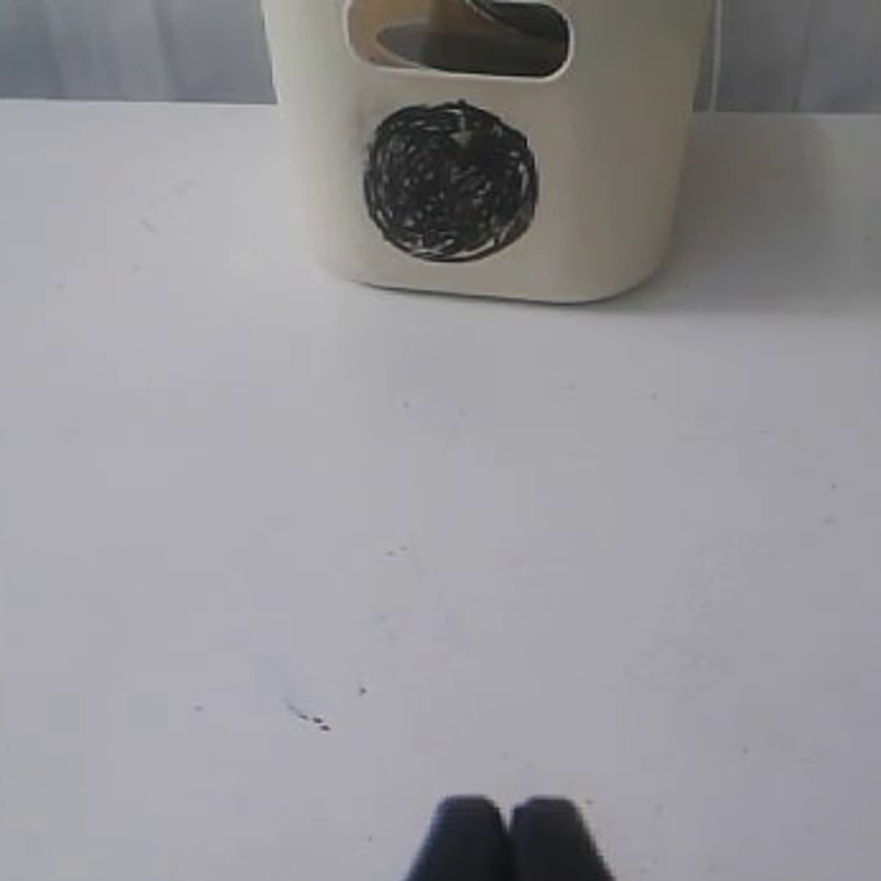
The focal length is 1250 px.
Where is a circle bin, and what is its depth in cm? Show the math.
Location: (490, 146)
Edges: (296, 151), (683, 151)
Span in the image = 683 - 296 = 387 px
Real span ≈ 14.7 cm
Depth = focal length × real span / span in the image = 1250 × 14.7 / 387 = 47.5 cm
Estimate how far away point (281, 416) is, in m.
0.443
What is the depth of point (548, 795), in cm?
30.9
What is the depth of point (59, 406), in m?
0.446
